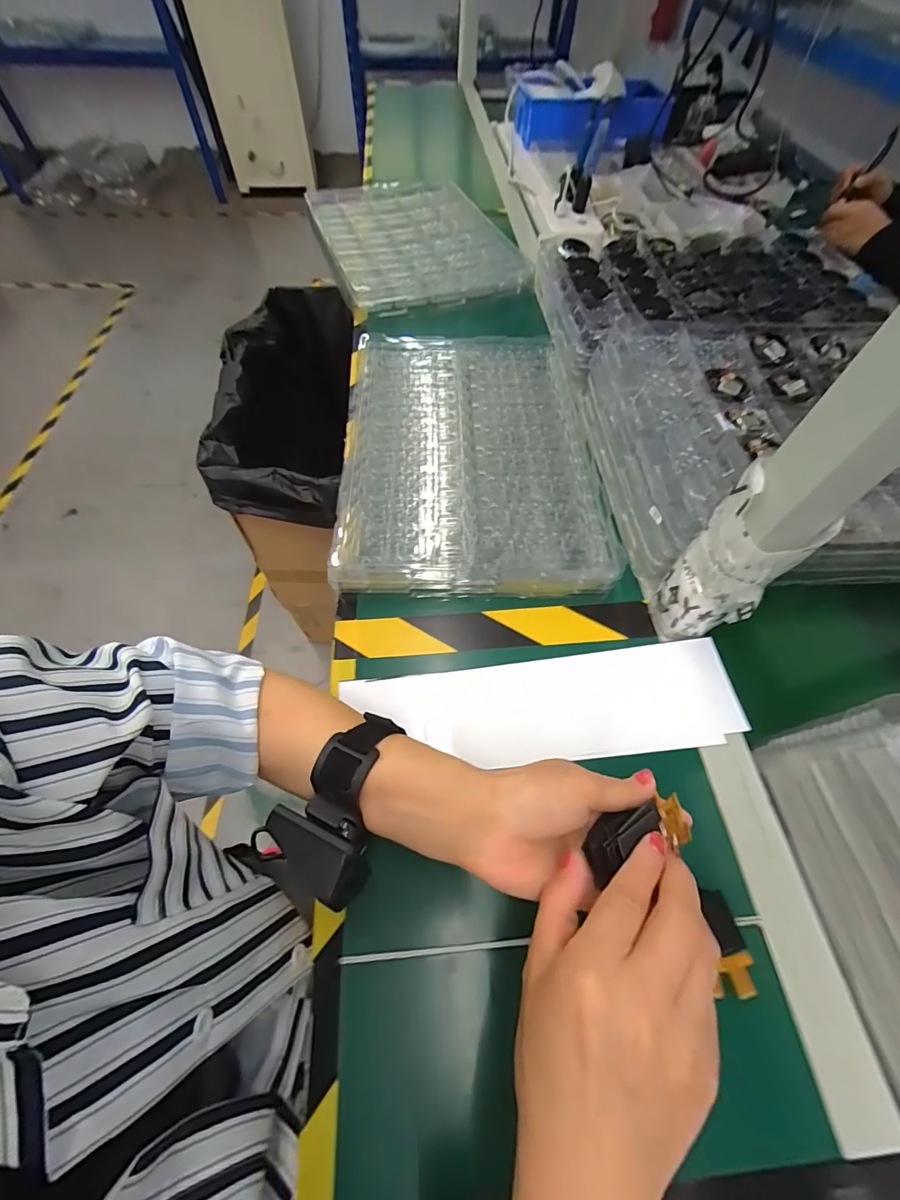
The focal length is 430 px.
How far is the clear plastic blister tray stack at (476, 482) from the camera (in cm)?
47.4
